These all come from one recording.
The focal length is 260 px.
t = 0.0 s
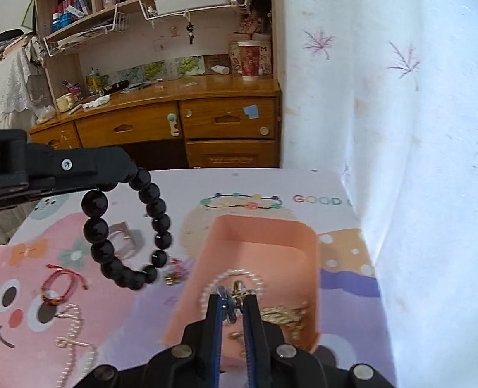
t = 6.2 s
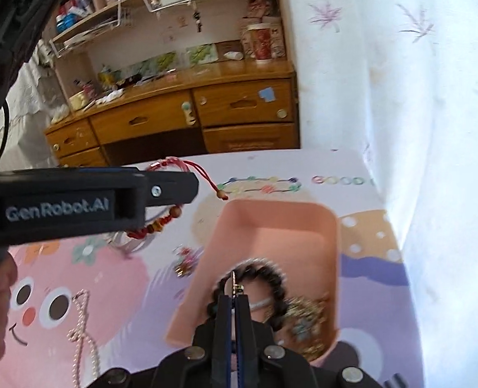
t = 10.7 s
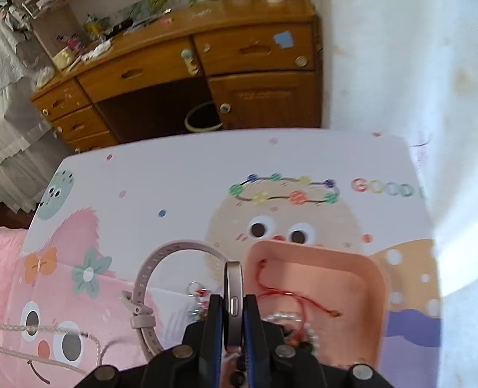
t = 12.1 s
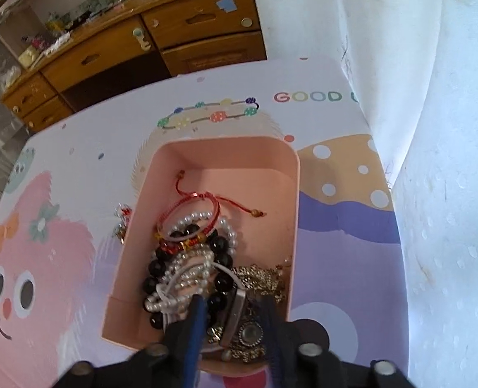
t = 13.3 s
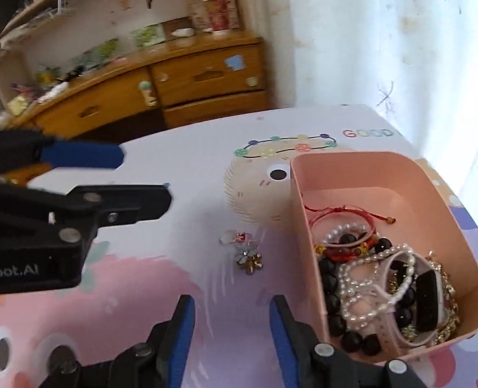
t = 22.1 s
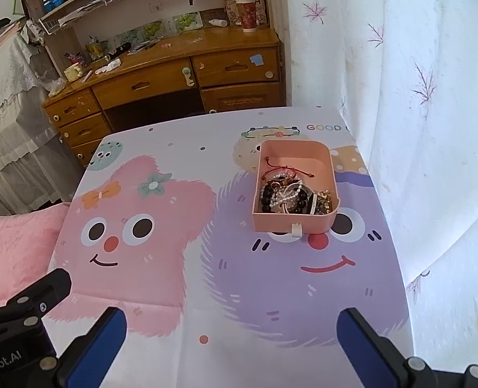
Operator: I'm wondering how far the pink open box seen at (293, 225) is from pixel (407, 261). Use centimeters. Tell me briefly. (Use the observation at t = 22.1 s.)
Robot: My estimate is 18.9cm.
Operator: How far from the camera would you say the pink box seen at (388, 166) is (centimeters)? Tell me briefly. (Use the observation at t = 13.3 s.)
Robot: Roughly 21.9cm.
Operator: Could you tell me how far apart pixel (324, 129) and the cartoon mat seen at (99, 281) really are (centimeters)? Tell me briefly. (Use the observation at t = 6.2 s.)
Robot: Looks like 48.0cm.
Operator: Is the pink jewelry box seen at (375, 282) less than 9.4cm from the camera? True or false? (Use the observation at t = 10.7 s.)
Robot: false
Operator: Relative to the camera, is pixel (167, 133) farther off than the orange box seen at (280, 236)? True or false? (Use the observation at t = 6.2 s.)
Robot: true
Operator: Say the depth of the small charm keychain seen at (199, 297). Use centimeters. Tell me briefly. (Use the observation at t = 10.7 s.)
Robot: I'd estimate 24.6cm.
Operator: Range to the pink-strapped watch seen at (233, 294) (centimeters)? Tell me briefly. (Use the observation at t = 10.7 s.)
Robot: Roughly 10.6cm.
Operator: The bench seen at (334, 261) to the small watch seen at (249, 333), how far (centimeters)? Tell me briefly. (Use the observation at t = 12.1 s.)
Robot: Best guess: 8.7cm.
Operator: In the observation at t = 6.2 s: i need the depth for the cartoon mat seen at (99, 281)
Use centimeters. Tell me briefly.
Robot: I'd estimate 28.5cm.
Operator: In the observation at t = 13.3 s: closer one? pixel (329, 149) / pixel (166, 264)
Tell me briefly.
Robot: That would be pixel (166, 264).
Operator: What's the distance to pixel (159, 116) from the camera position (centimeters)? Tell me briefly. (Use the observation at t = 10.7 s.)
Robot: Close to 122.2cm.
